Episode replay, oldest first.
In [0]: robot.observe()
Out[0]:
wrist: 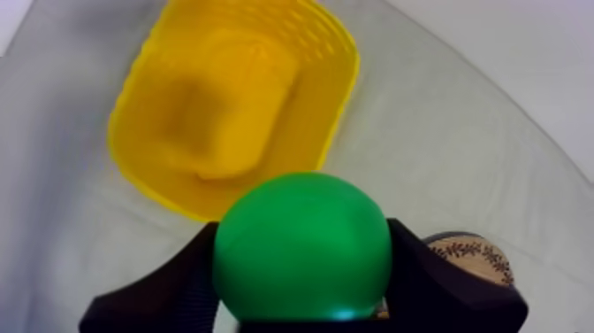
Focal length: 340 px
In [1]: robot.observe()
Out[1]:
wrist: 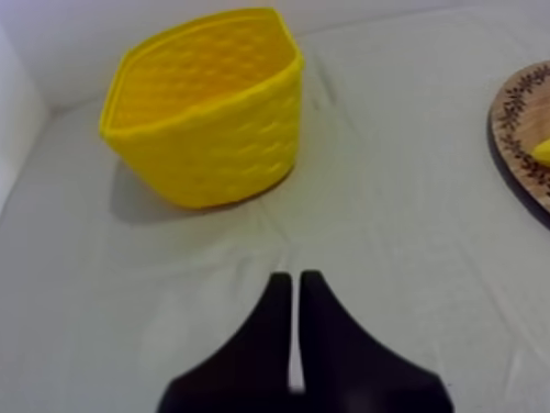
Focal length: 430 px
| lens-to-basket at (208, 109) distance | 325 mm |
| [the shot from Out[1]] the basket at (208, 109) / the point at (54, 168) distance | 372 mm |
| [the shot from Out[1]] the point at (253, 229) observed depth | 396 mm |
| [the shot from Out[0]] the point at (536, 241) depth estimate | 485 mm |
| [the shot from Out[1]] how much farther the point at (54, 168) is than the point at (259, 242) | 190 mm |
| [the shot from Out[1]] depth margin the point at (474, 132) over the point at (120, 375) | 88 mm |
